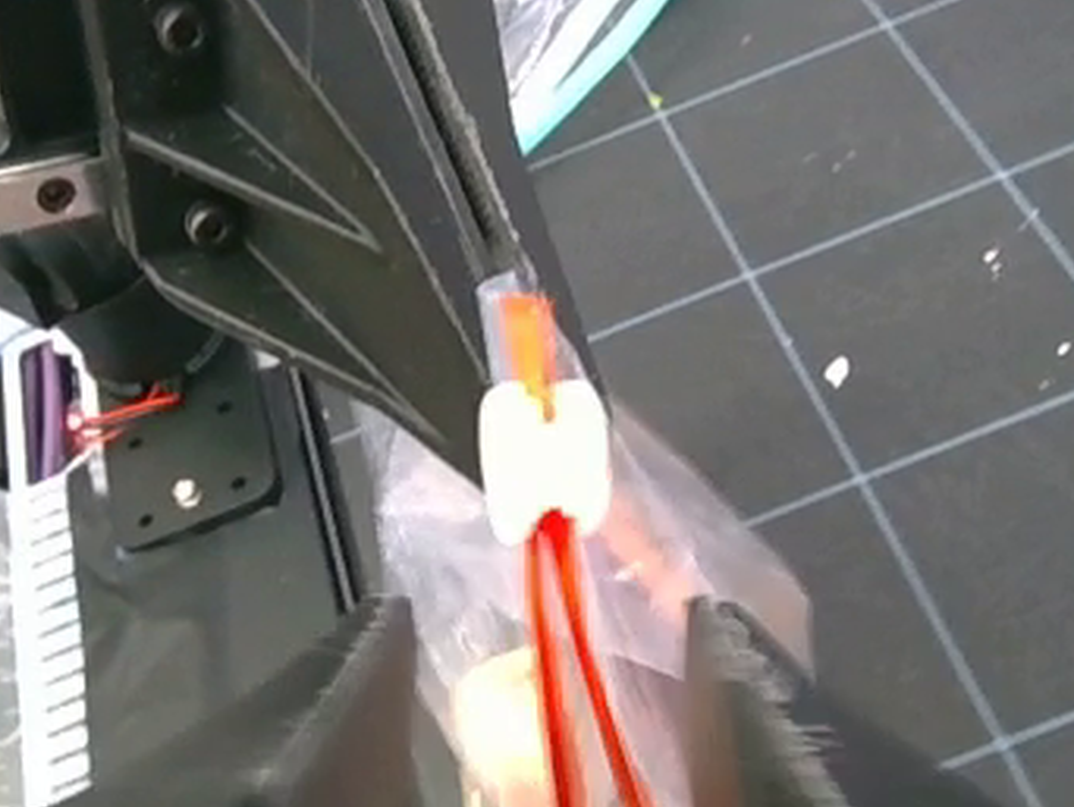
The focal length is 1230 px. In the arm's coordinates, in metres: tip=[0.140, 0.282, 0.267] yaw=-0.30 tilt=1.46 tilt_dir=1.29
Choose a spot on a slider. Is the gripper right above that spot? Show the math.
Slider: pixel (557, 469)
Spot straight below the gripper: (543, 627)
Offset right in the picture ≈ 0.005 m
Offset up in the picture ≈ 0.011 m
Picture right, in the arm's axes = (cos(yaw), sin(yaw)) = (cos(-0.30), sin(-0.30)) = (0.955, -0.296)
Picture up, in the arm's axes = (-sin(yaw), cos(yaw)) = (0.296, 0.955)
Move = offset right × picture right + offset up × picture up = 0.005 × (0.955, -0.296) + 0.011 × (0.296, 0.955) = (0.008, 0.009) m
Target = tip + move = (0.140, 0.282) + (0.008, 0.009) = (0.148, 0.291) m
Distance to move = √(0.008² + 0.009²) = 0.012 m
Lined up (within 0.02 m)? 0.012 < 0.02, so yes
